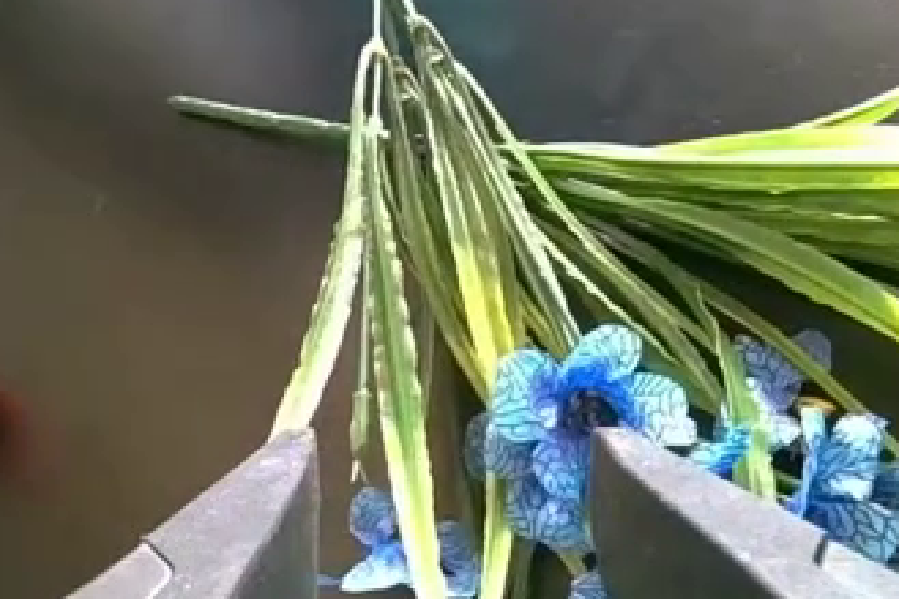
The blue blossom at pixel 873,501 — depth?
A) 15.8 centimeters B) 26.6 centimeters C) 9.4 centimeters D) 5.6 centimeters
A) 15.8 centimeters
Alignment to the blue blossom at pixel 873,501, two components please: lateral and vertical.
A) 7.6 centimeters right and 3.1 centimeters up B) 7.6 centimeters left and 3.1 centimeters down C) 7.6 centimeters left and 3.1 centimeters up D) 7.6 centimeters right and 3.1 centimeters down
D) 7.6 centimeters right and 3.1 centimeters down
